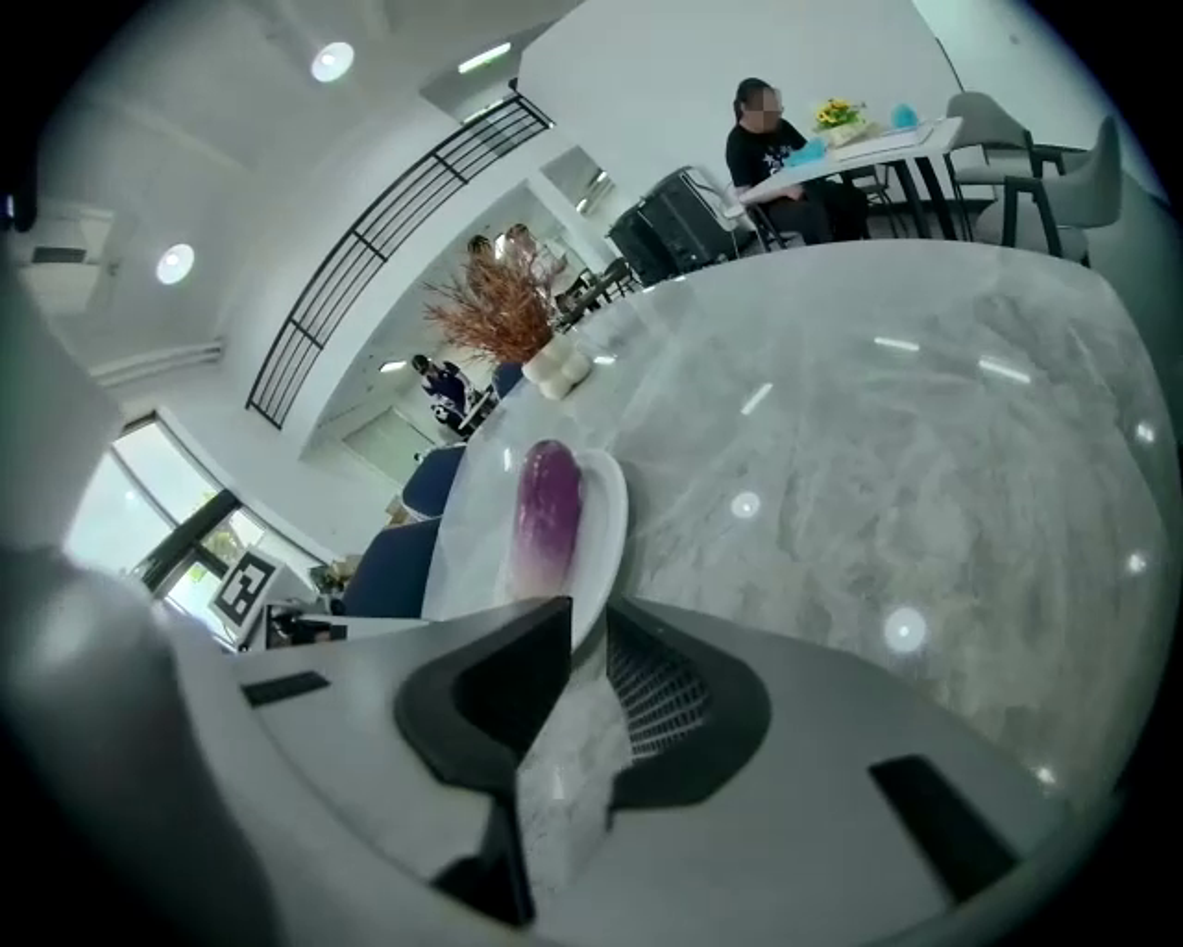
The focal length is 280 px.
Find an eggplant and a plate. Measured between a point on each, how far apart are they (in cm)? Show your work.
Eggplant: pixel (548, 489), depth ~ 19.7 cm
Plate: pixel (588, 550), depth ~ 18.7 cm
Difference in the image plane ~ 5.0 cm
Depth difference = 19.7 - 18.7 = 1.0 cm
Distance = sqrt(difference in the image plane**2 + depth difference**2) = sqrt(5.0**2 + 1.0**2) = 5.1 cm
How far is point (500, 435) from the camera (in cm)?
62.5
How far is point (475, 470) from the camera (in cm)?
59.1
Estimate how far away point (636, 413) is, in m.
0.257
